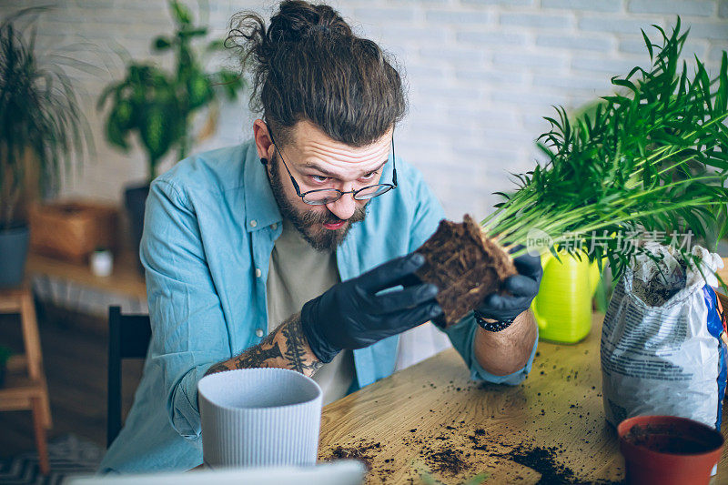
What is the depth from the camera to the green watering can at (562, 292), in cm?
141.2
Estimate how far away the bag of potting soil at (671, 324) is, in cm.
94.5
